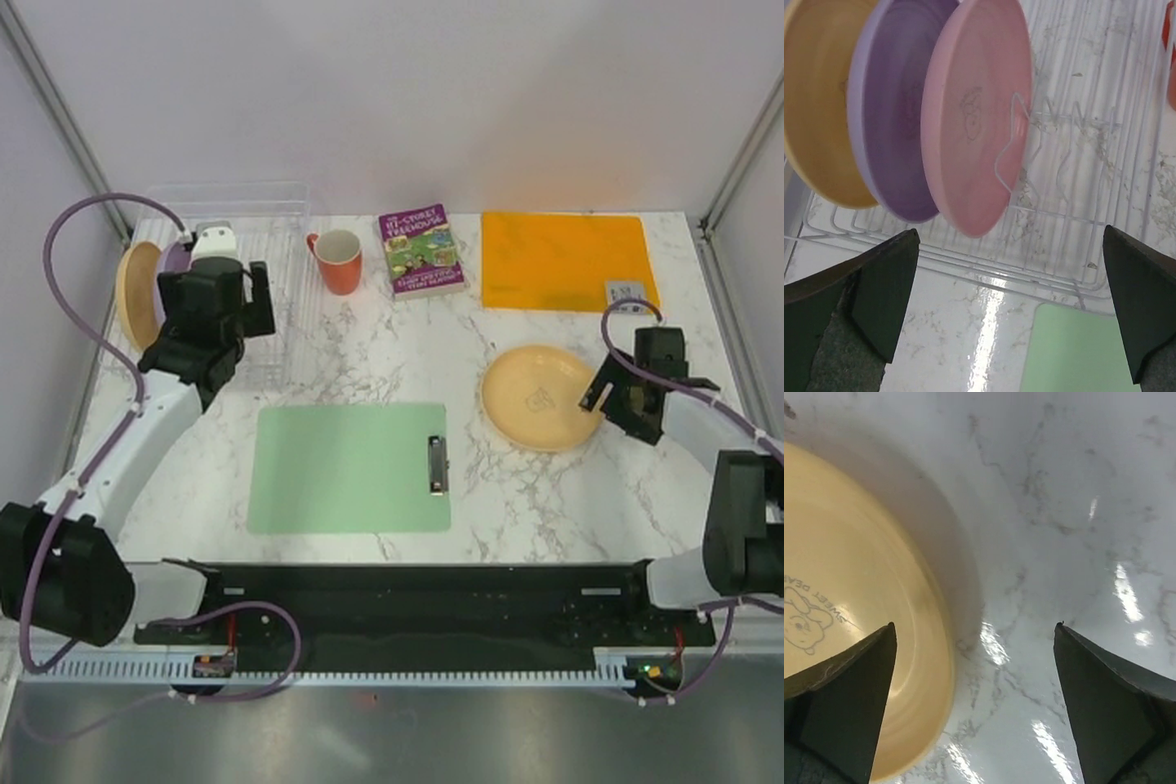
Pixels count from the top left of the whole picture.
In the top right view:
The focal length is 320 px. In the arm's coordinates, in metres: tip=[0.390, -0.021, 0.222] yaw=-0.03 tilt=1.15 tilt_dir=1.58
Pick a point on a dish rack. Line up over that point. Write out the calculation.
Dish rack: pixel (1099, 155)
Going straight down, the gripper lands at: (1032, 264)
Gap right in the image ≈ 0.078 m
Gap up in the image ≈ 0.120 m
Image right, in the arm's axes = (cos(yaw), sin(yaw)) = (cos(-0.03), sin(-0.03)) = (1.000, -0.030)
Image up, in the arm's axes = (-sin(yaw), cos(yaw)) = (0.030, 1.000)
Move = gap right * image right + gap up * image up = 0.078 * (1.000, -0.030) + 0.120 * (0.030, 1.000) = (0.082, 0.118) m
New position = tip + move = (0.390, -0.021) + (0.082, 0.118) = (0.472, 0.097) m
Length of the move = sqrt(0.082^2 + 0.118^2) = 0.144 m
Already lined up (within 0.02 m)? 0.144 >= 0.02, so no
